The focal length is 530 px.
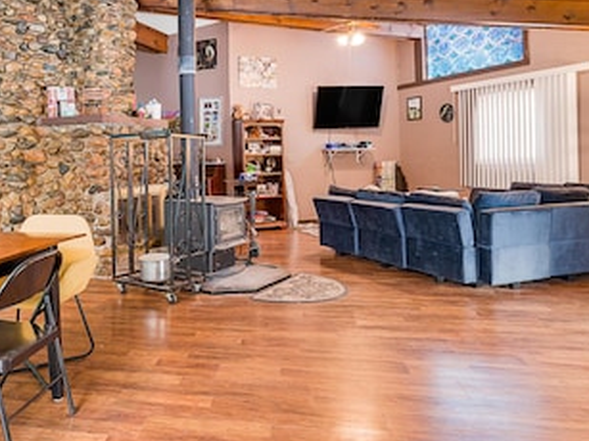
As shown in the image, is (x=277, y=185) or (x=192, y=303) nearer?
(x=192, y=303)

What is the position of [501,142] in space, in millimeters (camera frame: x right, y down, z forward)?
(2752, -1123, 8053)

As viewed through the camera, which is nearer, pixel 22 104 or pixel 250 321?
pixel 250 321

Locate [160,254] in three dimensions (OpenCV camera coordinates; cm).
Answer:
(-114, 28, 441)

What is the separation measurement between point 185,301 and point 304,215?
4.77 meters

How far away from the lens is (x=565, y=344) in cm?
361

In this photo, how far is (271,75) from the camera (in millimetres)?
8167

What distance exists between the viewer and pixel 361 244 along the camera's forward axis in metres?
5.67

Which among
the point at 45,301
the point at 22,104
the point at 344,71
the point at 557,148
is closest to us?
the point at 45,301

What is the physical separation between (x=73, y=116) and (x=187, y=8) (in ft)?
4.88

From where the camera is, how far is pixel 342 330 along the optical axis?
11.8 feet

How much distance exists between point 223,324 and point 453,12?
4611mm

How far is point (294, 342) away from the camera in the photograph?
11.0 ft

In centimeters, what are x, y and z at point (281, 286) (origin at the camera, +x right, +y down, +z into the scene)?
(-15, 54, 462)

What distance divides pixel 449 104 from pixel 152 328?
21.8 ft

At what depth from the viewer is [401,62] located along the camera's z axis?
9.32 metres

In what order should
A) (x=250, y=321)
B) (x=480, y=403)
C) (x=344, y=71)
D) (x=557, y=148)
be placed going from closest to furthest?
(x=480, y=403) → (x=250, y=321) → (x=557, y=148) → (x=344, y=71)

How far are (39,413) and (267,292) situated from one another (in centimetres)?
233

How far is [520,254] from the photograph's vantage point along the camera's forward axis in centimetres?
492

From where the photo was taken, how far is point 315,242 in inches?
275

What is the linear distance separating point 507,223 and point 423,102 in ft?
15.4

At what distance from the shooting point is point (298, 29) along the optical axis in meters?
8.33
